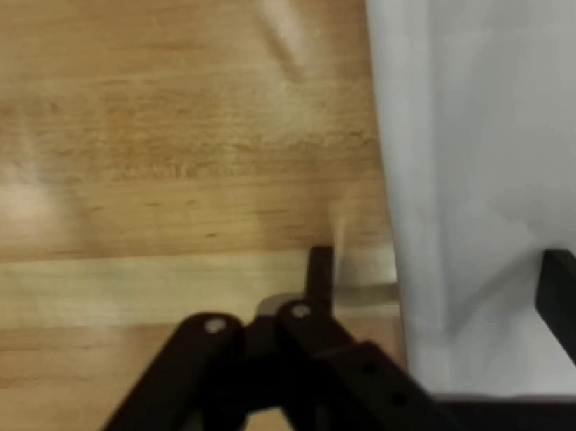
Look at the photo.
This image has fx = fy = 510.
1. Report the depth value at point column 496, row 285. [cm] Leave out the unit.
16.0
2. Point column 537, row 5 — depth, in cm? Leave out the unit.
12.7
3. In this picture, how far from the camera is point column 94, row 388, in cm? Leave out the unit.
20.1
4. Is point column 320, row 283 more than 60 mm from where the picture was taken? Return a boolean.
True
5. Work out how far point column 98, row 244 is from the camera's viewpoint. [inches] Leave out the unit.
6.9
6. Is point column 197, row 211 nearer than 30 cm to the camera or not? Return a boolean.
True
